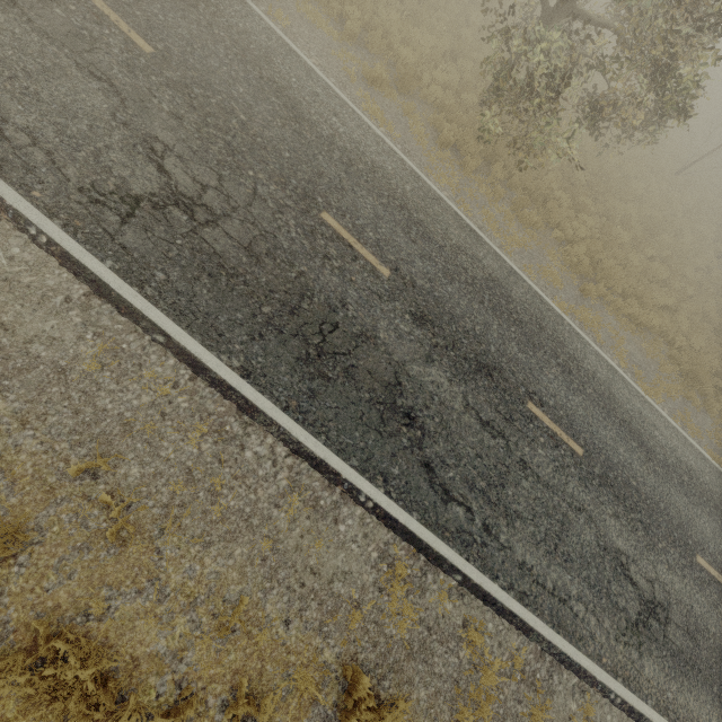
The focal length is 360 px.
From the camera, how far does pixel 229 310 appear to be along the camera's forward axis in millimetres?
5562

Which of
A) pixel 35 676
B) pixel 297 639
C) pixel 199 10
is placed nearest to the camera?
pixel 35 676

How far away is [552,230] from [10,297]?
13.4 metres

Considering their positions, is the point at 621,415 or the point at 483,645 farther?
the point at 621,415

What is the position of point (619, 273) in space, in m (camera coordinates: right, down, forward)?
(9.07, -3.06, 12.65)

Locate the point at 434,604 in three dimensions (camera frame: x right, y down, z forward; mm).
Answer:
(1152, 3791, 5629)

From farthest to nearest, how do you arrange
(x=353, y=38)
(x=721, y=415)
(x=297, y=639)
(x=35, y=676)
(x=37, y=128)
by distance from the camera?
(x=721, y=415) → (x=353, y=38) → (x=37, y=128) → (x=297, y=639) → (x=35, y=676)

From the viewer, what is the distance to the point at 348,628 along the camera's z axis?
4.96 meters

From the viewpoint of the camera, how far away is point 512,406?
7.57 m

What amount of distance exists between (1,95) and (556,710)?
1267cm

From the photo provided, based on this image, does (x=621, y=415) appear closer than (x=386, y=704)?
No

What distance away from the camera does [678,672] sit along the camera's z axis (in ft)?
23.5

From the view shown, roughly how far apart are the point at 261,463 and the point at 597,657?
6.96 metres

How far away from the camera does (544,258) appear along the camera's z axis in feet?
35.8

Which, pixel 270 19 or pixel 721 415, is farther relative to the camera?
pixel 721 415

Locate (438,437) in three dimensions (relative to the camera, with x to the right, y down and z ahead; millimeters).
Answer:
(1387, 1367, 6480)

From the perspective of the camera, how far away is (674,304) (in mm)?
13516

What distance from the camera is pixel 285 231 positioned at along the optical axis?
6496mm

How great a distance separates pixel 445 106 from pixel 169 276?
1029 cm

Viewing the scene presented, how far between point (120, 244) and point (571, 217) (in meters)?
13.4

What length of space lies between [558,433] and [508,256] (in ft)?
16.2

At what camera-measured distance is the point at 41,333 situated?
4.55 metres

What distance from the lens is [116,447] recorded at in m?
4.49
